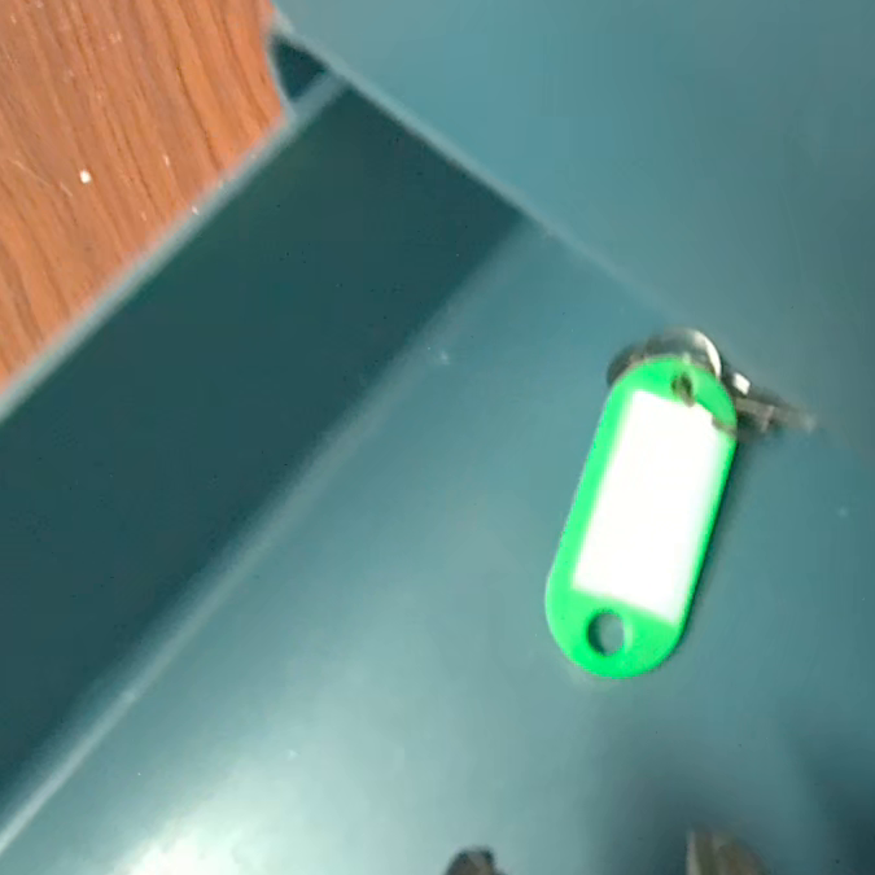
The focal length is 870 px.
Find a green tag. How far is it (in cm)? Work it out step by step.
Position in the image: (646, 507)
Edges: (575, 497), (709, 537)
Apparent size = sqrt((709 - 575)^2 + (537 - 497)^2) = 140 px
True size: about 2.3 cm
Distance from the camera = focal length * true size / apparent size = 870 * 2.3 / 140 = 14.3 cm
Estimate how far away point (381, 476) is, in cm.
16.0
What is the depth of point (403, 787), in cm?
14.4
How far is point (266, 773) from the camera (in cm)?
14.6
